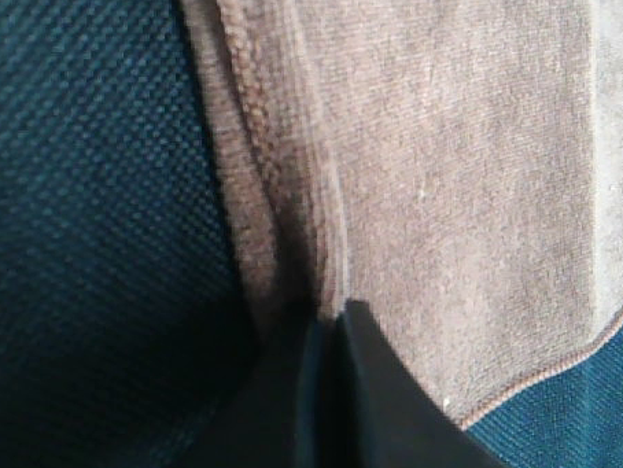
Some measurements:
From the lens, pixel <586, 81> is about two hundred two millimetres away.
From the lens, pixel <78, 290> is about ninety-six millimetres away.
From the lens, pixel <180, 147> is about one hundred five millimetres away.
From the lens, pixel <115, 143> is about ninety-seven millimetres away.
